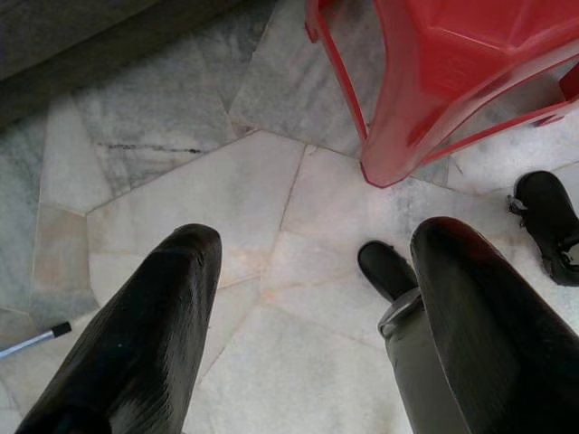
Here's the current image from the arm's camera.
What's the straight distance from the pale marble floor at pixel 226,200 over to the point at 331,272? Tell me briefly. approx 232 mm
Tell me the distance between the camera and the point at 331,272. Tell me briefly. Close to 651 mm.
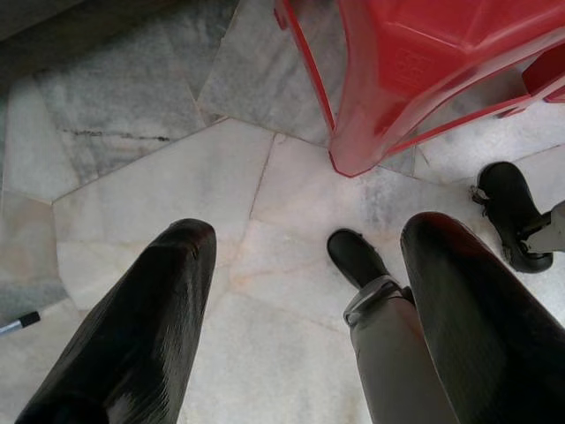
What's the straight distance from the marble floor at pixel 177,177 over to the point at 472,55? Tell me briefly. approx 560 mm
Tell me the distance between the camera and the marble floor at pixel 177,177. Tell me briefly. Close to 659 mm.
